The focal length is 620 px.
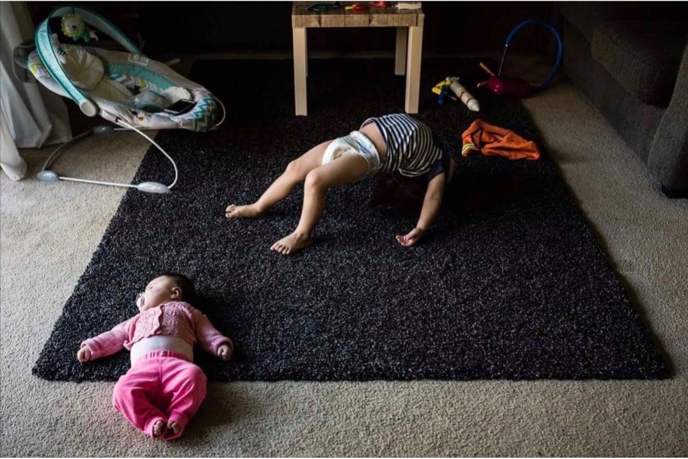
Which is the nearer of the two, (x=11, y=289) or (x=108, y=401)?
(x=108, y=401)

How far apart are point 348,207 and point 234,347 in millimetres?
751

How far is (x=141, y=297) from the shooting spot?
1.71m

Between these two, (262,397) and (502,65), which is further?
(502,65)

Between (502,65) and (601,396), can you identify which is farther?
(502,65)

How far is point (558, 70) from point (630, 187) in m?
1.18

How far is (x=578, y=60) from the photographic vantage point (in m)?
2.95

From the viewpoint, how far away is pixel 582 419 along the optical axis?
1441mm

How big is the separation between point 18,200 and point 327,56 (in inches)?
71.2

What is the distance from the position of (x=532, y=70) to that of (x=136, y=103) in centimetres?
199

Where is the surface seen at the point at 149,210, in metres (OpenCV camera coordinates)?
(-0.68, -0.07, 2.18)

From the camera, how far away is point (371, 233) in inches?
81.1

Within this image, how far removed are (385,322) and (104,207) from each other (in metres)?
1.14

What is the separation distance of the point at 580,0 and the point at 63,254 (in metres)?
2.47

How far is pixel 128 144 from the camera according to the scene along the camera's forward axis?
8.58 feet

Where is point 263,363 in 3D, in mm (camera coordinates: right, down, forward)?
(-204, 336, 1570)

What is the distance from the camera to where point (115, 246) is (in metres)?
1.99

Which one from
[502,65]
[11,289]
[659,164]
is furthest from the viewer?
[502,65]

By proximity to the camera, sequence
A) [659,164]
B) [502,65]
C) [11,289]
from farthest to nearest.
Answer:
[502,65], [659,164], [11,289]

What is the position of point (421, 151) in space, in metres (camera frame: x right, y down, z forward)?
(0.25, -0.25, 2.03)

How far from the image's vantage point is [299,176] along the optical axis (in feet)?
6.80

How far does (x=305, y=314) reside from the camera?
1.72 metres

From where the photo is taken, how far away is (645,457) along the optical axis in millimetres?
1367
